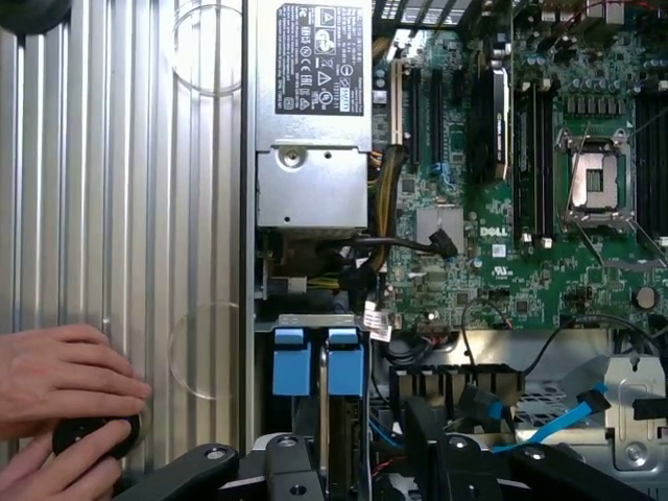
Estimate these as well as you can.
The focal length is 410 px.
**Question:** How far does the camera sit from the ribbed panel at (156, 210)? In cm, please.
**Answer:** 40.3

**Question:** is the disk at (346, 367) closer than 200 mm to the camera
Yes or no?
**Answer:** no

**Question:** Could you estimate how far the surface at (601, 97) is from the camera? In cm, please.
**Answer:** 40.3

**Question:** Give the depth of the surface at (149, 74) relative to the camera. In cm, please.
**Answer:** 40.4

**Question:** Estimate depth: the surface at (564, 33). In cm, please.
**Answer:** 39.4

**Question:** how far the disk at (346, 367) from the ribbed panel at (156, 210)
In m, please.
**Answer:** 0.265

